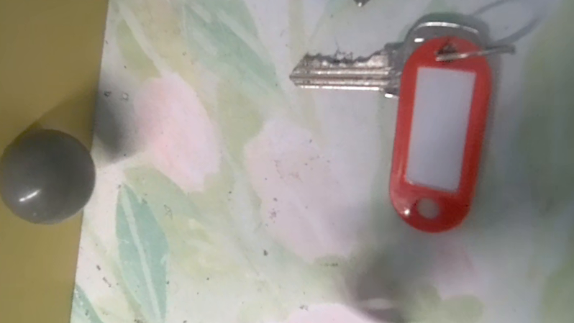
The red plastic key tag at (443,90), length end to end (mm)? 49 mm
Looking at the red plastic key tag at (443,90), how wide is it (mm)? 22 mm
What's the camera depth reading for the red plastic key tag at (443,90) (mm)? 124 mm
